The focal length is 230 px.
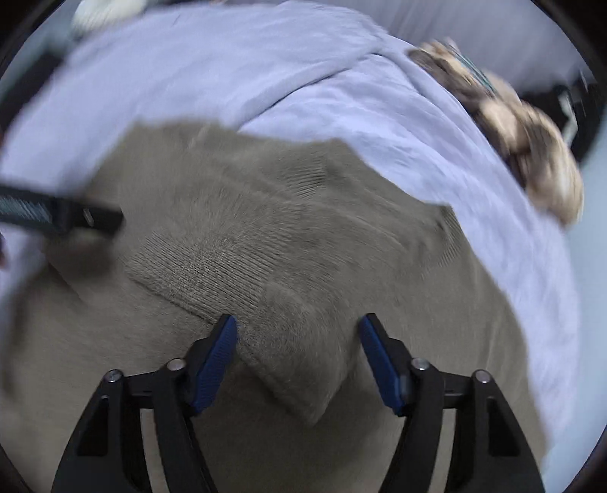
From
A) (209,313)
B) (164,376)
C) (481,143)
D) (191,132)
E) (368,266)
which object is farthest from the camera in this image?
(481,143)

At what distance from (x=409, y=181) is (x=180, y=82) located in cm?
27.9

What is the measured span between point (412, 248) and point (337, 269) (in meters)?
0.063

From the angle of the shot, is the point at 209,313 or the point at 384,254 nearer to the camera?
the point at 209,313

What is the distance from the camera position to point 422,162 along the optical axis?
7.50 inches

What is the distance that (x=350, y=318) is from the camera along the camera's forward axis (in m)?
0.128

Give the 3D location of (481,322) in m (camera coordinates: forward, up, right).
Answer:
(0.149, -0.054, 0.159)

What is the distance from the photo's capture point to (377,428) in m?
0.113

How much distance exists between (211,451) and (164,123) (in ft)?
0.869

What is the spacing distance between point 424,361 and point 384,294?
7.1cm

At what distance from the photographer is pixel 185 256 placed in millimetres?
128

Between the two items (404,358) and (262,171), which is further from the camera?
(262,171)

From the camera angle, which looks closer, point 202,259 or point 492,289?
point 202,259

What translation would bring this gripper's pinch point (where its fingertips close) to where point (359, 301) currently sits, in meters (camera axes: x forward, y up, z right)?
(0.004, 0.012, 0.036)

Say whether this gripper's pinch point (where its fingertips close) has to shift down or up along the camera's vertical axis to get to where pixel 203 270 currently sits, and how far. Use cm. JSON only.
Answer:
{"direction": "up", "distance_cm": 3.0}

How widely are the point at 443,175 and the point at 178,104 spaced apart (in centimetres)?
28.2

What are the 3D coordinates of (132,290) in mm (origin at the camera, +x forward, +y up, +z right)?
(115, -18, -99)

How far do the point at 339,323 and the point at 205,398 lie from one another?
82 millimetres

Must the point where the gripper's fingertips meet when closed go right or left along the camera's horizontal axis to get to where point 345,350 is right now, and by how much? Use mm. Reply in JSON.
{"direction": "right", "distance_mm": 26}

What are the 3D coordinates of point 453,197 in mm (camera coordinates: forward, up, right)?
(184, 61, 152)

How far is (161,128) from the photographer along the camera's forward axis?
165 millimetres

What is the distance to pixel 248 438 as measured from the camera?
0.331ft

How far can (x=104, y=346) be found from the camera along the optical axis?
99 millimetres

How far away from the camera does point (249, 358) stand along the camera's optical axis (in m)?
0.112

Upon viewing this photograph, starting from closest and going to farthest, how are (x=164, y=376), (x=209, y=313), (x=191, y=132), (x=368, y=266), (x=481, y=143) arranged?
(x=164, y=376) → (x=209, y=313) → (x=368, y=266) → (x=191, y=132) → (x=481, y=143)

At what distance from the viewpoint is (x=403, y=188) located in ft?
0.588

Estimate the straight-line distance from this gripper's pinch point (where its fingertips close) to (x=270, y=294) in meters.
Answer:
0.024
